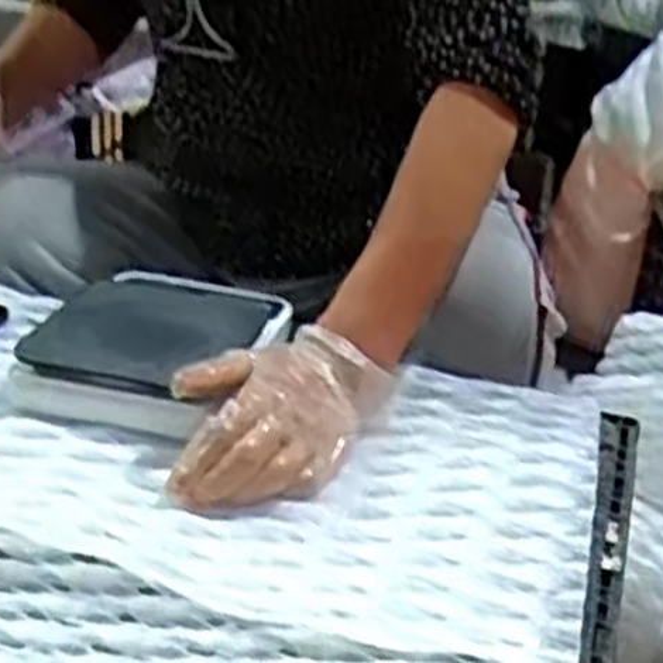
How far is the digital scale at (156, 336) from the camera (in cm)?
78.1
